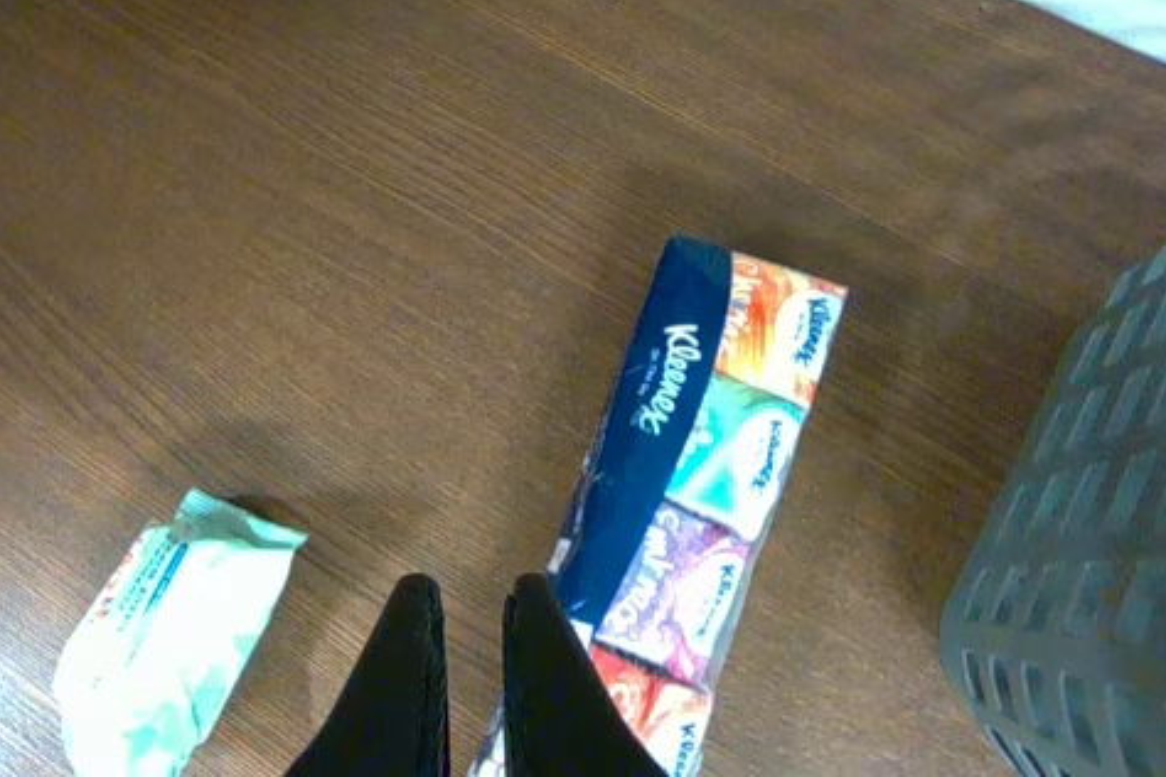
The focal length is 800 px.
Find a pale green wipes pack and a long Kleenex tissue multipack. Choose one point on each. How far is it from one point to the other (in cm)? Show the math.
Pale green wipes pack: at (153, 657), depth ≈ 29.8 cm
Long Kleenex tissue multipack: at (729, 350), depth ≈ 30.4 cm
Offset across the image ≈ 24.6 cm
Depth offset = 30.4 − 29.8 = 0.6 cm
Distance = √(offset across the image² + depth offset²) = √(24.6² + 0.6²) = 24.6 cm
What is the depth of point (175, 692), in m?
0.298
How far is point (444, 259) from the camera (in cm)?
38.0
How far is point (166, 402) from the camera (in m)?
0.368
